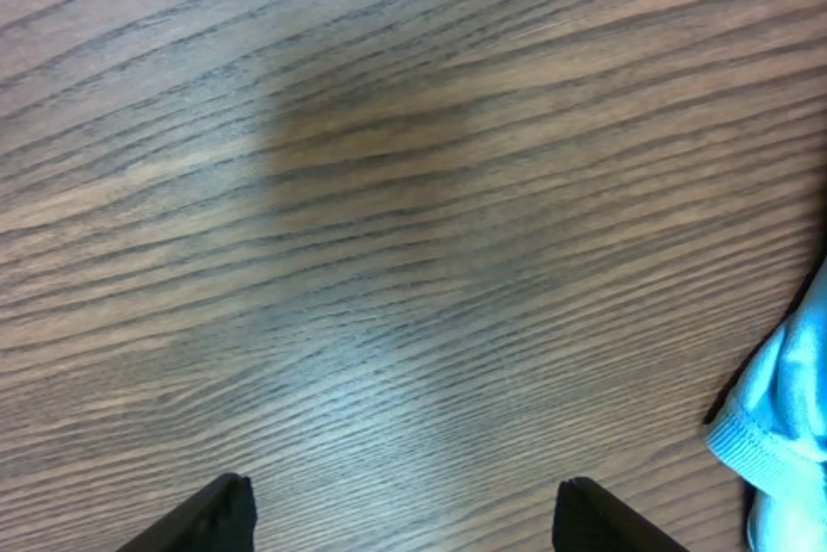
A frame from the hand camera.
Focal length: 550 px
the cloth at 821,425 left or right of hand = Right.
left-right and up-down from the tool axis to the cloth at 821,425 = 152 mm right; 52 mm down.
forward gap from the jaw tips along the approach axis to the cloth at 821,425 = 91 mm.
